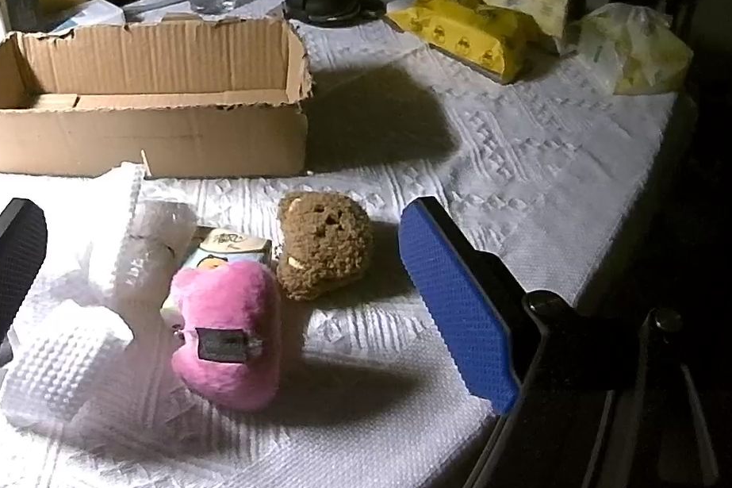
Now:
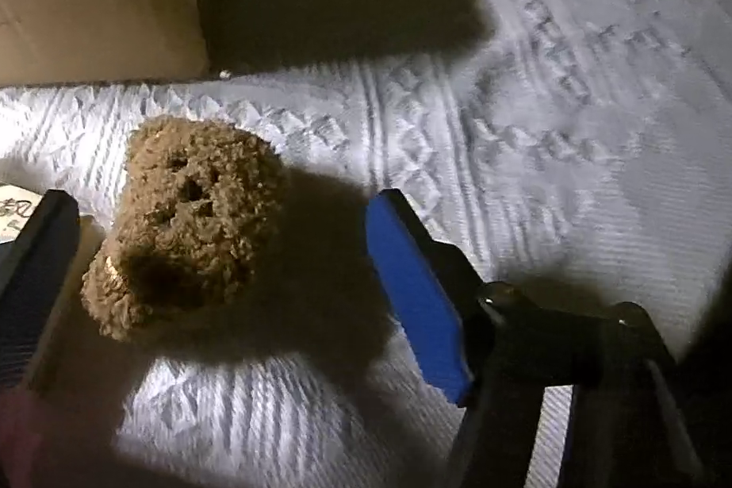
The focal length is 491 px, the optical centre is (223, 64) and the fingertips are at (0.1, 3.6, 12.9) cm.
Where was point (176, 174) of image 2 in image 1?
[321, 214]
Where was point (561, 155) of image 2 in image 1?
[498, 207]
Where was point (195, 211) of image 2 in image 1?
[336, 228]
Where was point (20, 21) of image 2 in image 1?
[200, 137]
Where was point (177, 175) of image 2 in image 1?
[322, 214]
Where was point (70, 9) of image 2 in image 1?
[237, 132]
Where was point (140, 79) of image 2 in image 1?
[259, 175]
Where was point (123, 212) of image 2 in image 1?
[294, 235]
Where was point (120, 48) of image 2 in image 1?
[257, 157]
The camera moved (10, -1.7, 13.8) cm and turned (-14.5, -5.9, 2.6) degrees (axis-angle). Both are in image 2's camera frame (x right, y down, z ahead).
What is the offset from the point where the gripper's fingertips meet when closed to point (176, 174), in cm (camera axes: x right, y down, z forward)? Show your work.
Match in image 1: (321, 214)
Lens distortion: small
Without the rotation = (321, 214) rotated by (14.5, 5.9, -2.6) degrees = (374, 82)
Disparity in x = 374 - 176 = 198 px
Pixels from centre = 374 - 223 = 151 px
Depth = (focal length * move right - pixels from centre * move ahead) / disparity = (491 * 10 - 151 * 13.8) / 198 = (4910 - 2083.8) / 198 = 2826.2 / 198 = 14.3 cm
Right of the camera = (x - centre x) * depth / focal length = (176 - 223) * 14.3 / 491 = -1.4 cm
Down from the camera = (y - centre y) * depth / focal length = (174 - 64) * 14.3 / 491 = 3.2 cm
From the fingertips = (right, down, depth) - fingertips = (-1.4, 3.2, 14.3) - (0.1, 3.6, 12.9) = (-1.5, -0.4, 1.4) cm
Would closing now pinch that exact spot? maybe
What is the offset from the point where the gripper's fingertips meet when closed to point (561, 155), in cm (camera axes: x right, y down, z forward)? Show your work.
Match in image 1: (498, 207)
Lens distortion: too large to triangulate
Depth by eye ~ 14.5 cm
Right of the camera ~ 12.3 cm
Down from the camera ~ 3.3 cm
From the fingertips = (right, down, depth) - fingertips = (12.3, 3.3, 14.5) - (0.1, 3.6, 12.9) = (12.2, -0.3, 1.6) cm
Would closing now pinch that exact spot? no
